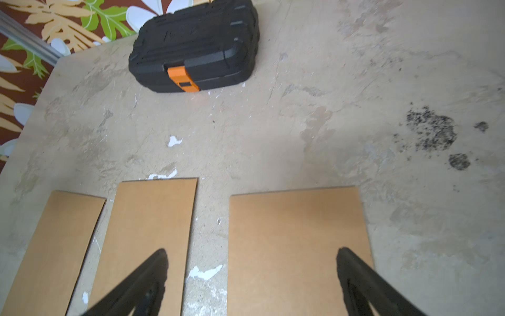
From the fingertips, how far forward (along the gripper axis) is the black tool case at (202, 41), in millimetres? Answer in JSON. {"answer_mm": 288}
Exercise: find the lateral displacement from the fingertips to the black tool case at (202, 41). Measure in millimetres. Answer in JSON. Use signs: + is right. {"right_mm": -86}
